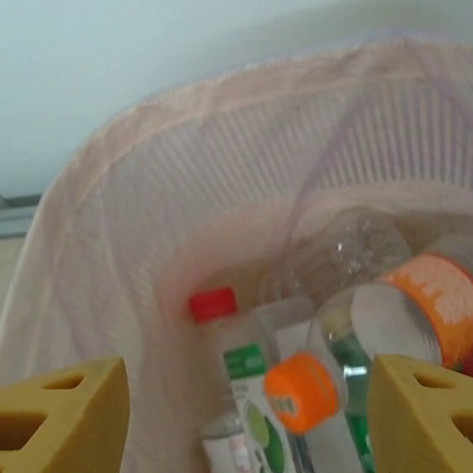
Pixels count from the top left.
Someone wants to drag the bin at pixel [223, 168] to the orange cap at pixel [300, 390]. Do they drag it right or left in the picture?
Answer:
Right.
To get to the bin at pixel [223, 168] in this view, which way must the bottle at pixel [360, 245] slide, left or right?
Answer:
Left.
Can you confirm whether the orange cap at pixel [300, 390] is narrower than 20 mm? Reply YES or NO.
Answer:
NO.
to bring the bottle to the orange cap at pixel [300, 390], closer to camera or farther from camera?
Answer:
Closer.
